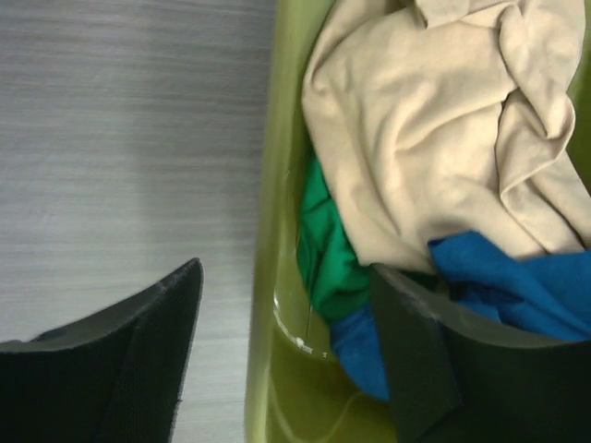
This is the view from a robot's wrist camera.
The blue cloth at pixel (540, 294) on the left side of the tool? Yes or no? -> no
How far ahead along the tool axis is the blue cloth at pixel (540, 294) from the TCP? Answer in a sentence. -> The forward distance from the fingertips along the approach axis to the blue cloth at pixel (540, 294) is 2.1 cm.
